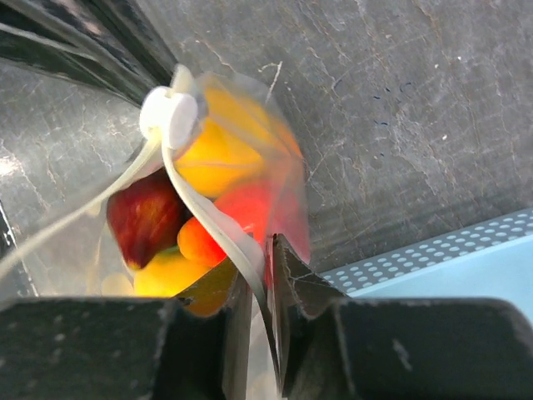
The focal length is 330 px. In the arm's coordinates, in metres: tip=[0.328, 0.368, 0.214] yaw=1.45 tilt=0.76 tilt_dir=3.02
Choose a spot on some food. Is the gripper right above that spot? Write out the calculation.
Food: at (145, 212)
Where the gripper would land: (261, 193)
Offset right in the image: about -0.070 m
Offset up in the image: about 0.005 m, ignoring height (the point only appears below the landing spot because of the viewpoint)
Image right, in the arm's axes = (cos(yaw), sin(yaw)) = (cos(1.45), sin(1.45)) = (0.121, 0.993)
Image up, in the arm's axes = (-sin(yaw), cos(yaw)) = (-0.993, 0.121)
Move = offset right * image right + offset up * image up = -0.070 * (0.121, 0.993) + 0.005 * (-0.993, 0.121) = (-0.013, -0.069) m
Goal = tip + move = (0.328, 0.368) + (-0.013, -0.069) = (0.315, 0.299) m
Length of the move = sqrt((-0.013)^2 + (-0.069)^2) = 0.070 m
Lined up (within 0.02 m)? 0.070 >= 0.02, so no
